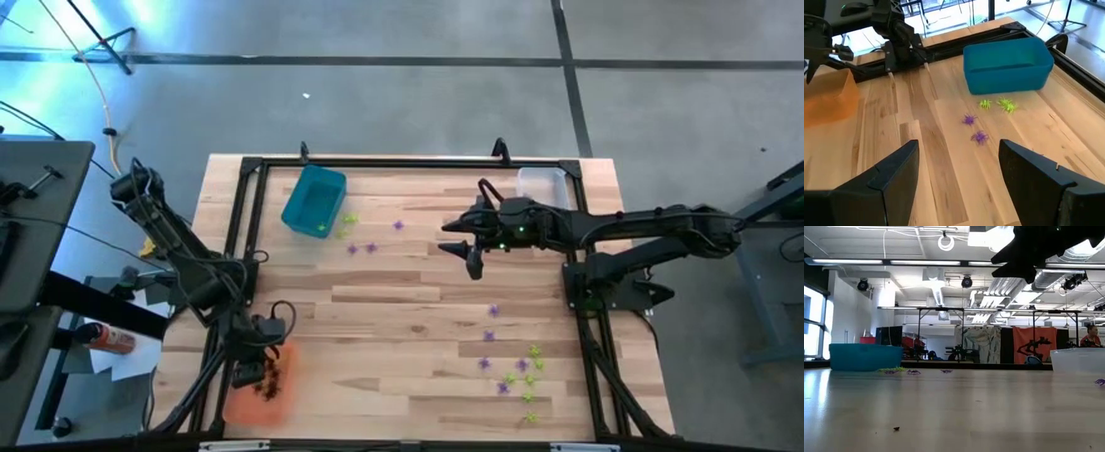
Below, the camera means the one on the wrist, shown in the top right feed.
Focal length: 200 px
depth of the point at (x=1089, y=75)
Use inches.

roughly 18 in

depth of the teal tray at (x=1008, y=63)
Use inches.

roughly 21 in

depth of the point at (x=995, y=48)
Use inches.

roughly 21 in

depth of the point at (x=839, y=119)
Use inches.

roughly 19 in

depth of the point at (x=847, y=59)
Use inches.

roughly 17 in

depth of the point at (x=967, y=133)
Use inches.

roughly 16 in

